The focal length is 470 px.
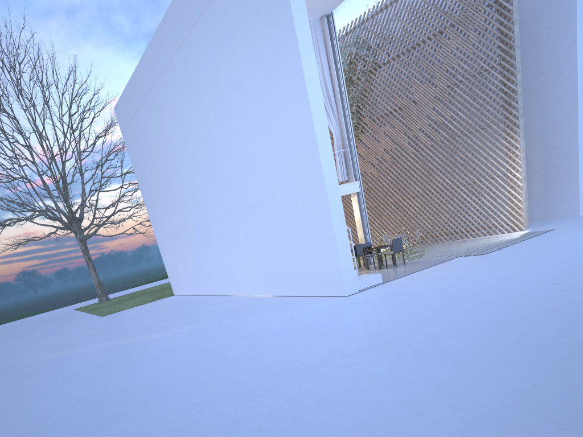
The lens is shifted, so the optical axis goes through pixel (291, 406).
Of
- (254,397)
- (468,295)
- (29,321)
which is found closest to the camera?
(254,397)

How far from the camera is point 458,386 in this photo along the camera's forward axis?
2556mm

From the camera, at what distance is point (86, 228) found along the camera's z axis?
1631 centimetres

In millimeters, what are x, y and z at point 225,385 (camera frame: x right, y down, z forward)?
(-509, -164, 3625)

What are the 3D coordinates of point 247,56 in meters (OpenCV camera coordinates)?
(-0.54, -4.36, 5.82)

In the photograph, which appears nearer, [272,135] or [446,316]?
[446,316]

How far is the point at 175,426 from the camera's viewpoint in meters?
3.04

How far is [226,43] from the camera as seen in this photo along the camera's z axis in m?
6.10

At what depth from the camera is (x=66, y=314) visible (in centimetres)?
1567

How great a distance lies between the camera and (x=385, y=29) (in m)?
8.23

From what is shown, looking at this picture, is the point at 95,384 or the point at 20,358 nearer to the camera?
the point at 95,384

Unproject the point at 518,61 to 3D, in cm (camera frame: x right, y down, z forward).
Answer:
(340, -517, 701)

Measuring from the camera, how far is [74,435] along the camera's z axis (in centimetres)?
337

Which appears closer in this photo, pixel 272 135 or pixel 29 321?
pixel 272 135

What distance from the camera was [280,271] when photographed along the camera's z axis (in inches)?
282

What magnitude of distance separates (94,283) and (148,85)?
9368 millimetres

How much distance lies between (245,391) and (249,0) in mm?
5016

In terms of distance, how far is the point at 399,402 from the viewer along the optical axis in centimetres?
255

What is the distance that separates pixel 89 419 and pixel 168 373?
3.19 feet

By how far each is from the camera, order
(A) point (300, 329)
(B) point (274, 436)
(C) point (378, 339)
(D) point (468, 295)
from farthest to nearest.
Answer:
(A) point (300, 329) > (D) point (468, 295) > (C) point (378, 339) > (B) point (274, 436)

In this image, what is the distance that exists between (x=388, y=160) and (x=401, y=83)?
1.26 meters

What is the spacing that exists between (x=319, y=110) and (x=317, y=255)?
162cm

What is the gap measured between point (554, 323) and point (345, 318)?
2.08 metres
